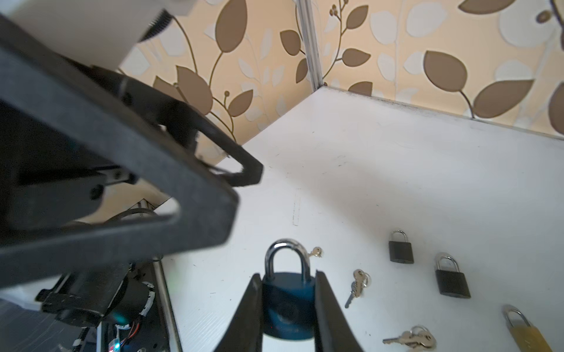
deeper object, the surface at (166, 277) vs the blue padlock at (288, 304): the surface at (166, 277)
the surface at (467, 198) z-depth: 0.343 meters
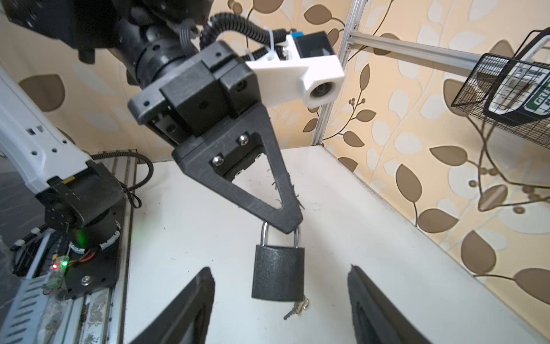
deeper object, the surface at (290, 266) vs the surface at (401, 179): the surface at (401, 179)
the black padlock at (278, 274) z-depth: 0.115 meters
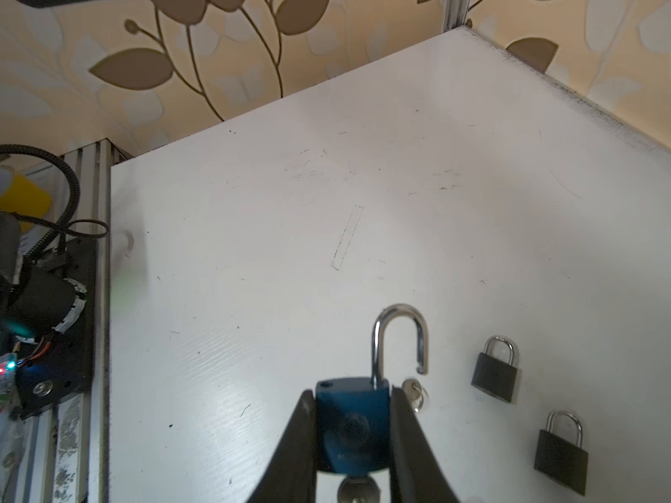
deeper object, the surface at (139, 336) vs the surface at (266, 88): the surface at (266, 88)
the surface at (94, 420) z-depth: 0.291 meters
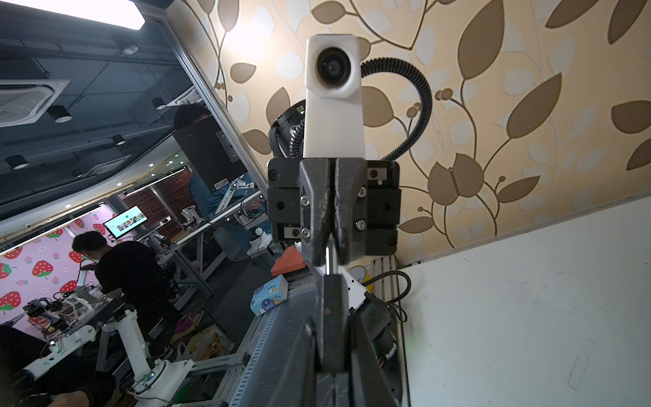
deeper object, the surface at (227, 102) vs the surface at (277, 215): the surface at (227, 102)
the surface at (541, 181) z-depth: 0.636 meters
